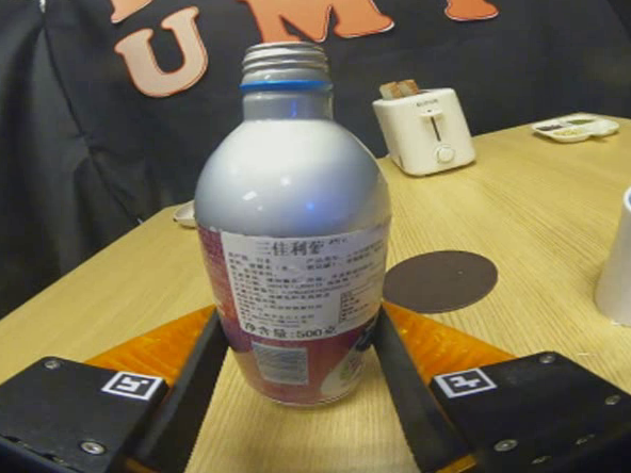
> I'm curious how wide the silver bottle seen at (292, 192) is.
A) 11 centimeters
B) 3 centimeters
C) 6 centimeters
C
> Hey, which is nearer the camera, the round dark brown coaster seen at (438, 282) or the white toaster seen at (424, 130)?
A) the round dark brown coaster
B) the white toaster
A
